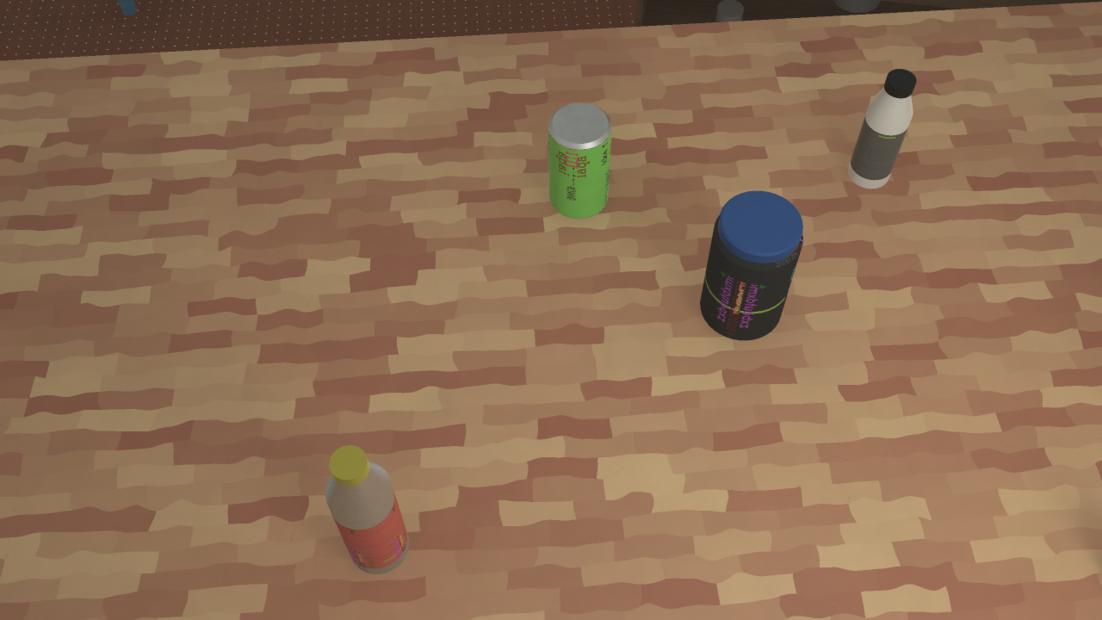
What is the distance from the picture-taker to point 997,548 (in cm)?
99.5

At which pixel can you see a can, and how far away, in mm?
[579, 159], 1126 mm

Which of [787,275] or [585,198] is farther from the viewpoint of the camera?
[585,198]

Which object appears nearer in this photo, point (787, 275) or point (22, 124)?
point (787, 275)

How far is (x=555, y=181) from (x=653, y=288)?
0.513ft

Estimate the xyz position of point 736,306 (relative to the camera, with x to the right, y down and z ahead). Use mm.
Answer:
(182, -4, 1068)

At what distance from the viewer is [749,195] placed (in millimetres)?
1037

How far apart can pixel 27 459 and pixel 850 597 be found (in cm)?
78.7

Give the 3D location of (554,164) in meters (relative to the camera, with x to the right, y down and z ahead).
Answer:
(0.004, -0.155, 1.152)

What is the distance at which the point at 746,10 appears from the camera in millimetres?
1865

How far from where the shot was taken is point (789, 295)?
1.153 metres

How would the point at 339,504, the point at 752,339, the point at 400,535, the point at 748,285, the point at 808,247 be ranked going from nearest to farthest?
the point at 339,504 < the point at 400,535 < the point at 748,285 < the point at 752,339 < the point at 808,247

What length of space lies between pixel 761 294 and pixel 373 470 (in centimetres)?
41.0

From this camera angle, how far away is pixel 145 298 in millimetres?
1158

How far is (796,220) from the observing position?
1.020 metres

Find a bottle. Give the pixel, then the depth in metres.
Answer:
(366, 511), 0.882 metres

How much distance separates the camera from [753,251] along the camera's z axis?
100.0 centimetres

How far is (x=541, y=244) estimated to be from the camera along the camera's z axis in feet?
3.915

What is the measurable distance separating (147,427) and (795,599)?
2.100 feet
